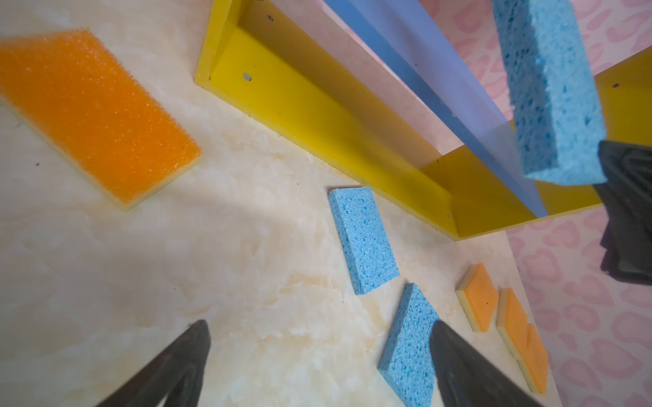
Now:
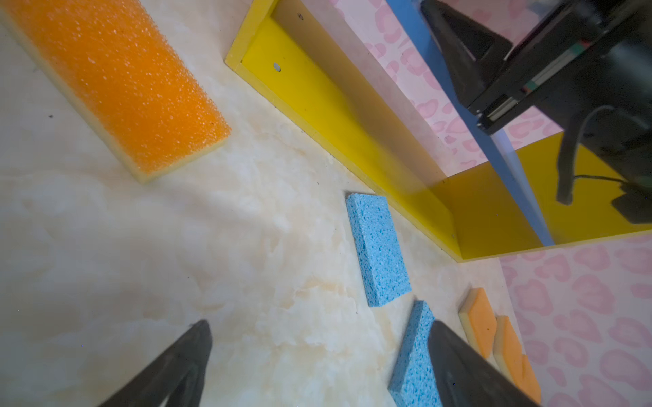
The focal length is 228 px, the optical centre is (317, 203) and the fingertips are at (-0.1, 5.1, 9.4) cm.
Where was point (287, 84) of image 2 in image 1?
[259, 91]
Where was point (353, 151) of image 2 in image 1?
[333, 147]
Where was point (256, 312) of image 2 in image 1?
[240, 311]
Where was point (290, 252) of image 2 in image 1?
[272, 253]
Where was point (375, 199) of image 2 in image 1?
[358, 191]
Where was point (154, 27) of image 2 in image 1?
[119, 65]
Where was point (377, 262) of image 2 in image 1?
[361, 252]
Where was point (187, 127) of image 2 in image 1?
[159, 154]
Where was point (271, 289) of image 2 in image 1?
[254, 290]
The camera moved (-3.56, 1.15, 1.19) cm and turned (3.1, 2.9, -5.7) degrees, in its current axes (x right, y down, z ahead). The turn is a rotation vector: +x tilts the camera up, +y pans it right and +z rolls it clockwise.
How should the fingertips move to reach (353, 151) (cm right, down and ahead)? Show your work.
Match in image 1: (333, 147)
Lens distortion: small
With the camera's turn undone = (333, 147) rotated by (-3.1, -2.9, 5.7) degrees = (326, 161)
Parallax in x = 326 - 353 = -27 px
Pixels from centre = 326 - 317 = 9 px
Depth = (focal length × move right - pixels from centre × move ahead) / parallax = (228 × (-3.56) - 9 × 1.19) / (-27) = (-811.68 - 10.71) / (-27) = -822.39 / (-27) = 30.5 cm
Right of the camera ≈ 4.8 cm
Down from the camera ≈ -6.5 cm
Offset = (right, down, depth) - fingertips = (4.8, -6.5, 30.5) - (-0.1, 5.1, 9.4) = (4.9, -11.6, 21.1) cm
If I closed now, would that point be between the fingertips? no
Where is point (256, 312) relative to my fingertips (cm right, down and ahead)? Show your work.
Match in image 1: (240, 311)
Lens distortion: small
With the camera's turn undone = (240, 311) rotated by (-3.1, -2.9, 5.7) degrees = (213, 320)
Parallax in x = 213 - 256 = -43 px
Pixels from centre = 213 - 317 = -104 px
Depth = (focal length × move right - pixels from centre × move ahead) / parallax = (228 × (-3.56) - (-104) × 1.19) / (-43) = (-811.68 - (-123.76)) / (-43) = -687.92 / (-43) = 16.0 cm
Right of the camera ≈ -4.3 cm
Down from the camera ≈ 7.1 cm
Offset = (right, down, depth) - fingertips = (-4.3, 7.1, 16.0) - (-0.1, 5.1, 9.4) = (-4.2, 2.0, 6.6) cm
If I closed now, would that point be between the fingertips? no
